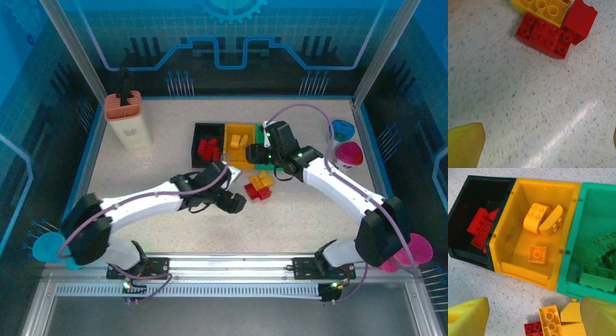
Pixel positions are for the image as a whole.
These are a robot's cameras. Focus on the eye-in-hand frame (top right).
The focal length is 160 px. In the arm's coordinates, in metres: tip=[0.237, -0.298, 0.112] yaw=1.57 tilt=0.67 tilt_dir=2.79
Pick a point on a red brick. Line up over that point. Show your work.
Red brick: at (544, 35)
Where the gripper would land: (527, 115)
Gap right in the image ≈ 0.015 m
Gap up in the image ≈ 0.091 m
Image right, in the arm's axes = (cos(yaw), sin(yaw)) = (cos(1.57), sin(1.57)) = (0.001, 1.000)
Image up, in the arm's axes = (-sin(yaw), cos(yaw)) = (-1.000, 0.001)
Move = gap right × image right + gap up × image up = 0.015 × (0.001, 1.000) + 0.091 × (-1.000, 0.001) = (-0.091, 0.015) m
Goal = tip + move = (0.237, -0.298) + (-0.091, 0.015) = (0.146, -0.283) m
Length of the move = √((-0.091)² + 0.015²) = 0.092 m
Lined up before moving (within 0.02 m)? 0.092 ≥ 0.02, so no
